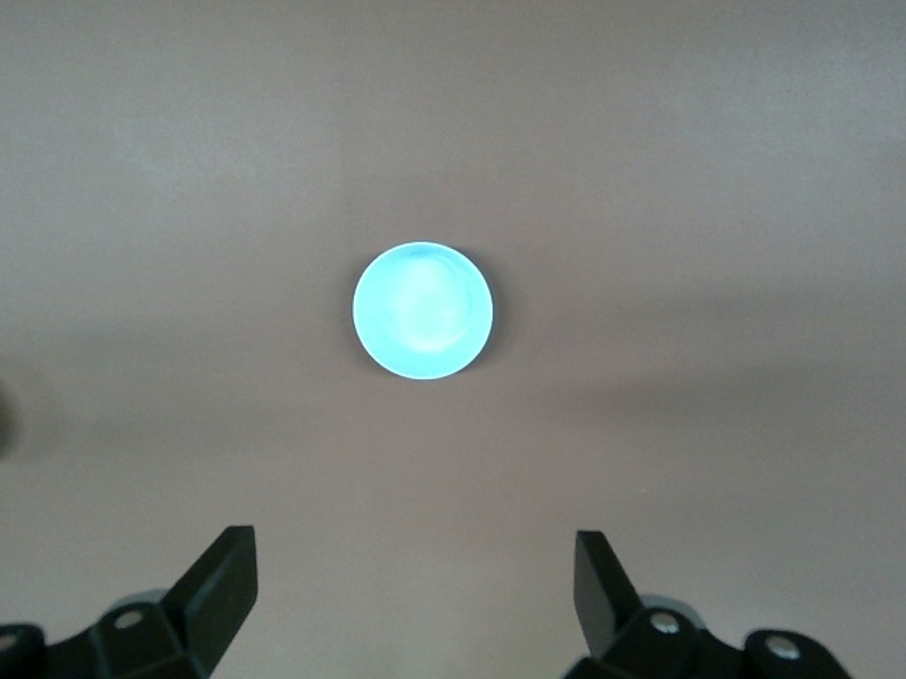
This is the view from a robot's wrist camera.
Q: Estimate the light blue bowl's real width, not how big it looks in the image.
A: Approximately 4.9 in
